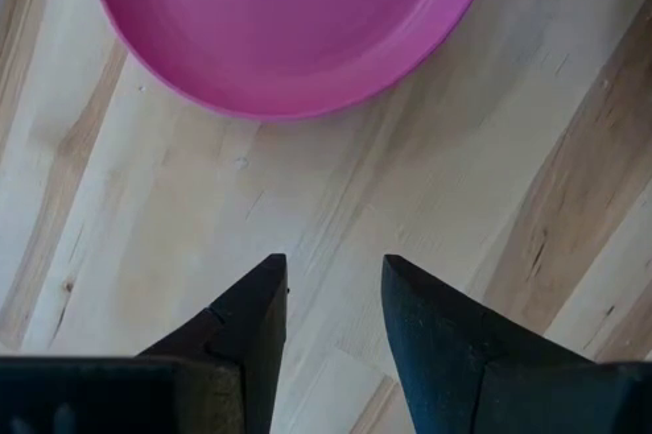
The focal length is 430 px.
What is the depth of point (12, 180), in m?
0.27
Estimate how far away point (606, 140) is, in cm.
19.7
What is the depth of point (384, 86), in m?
0.19
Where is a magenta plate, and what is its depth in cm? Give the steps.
Pixel: (287, 25)
Opposite edges: (122, 39), (444, 39)
Size in pixels = 444 - 122 = 322 px
True size ~ 15.3 cm
Depth = focal length * true size / size in pixels = 430 * 15.3 / 322 = 20.4 cm
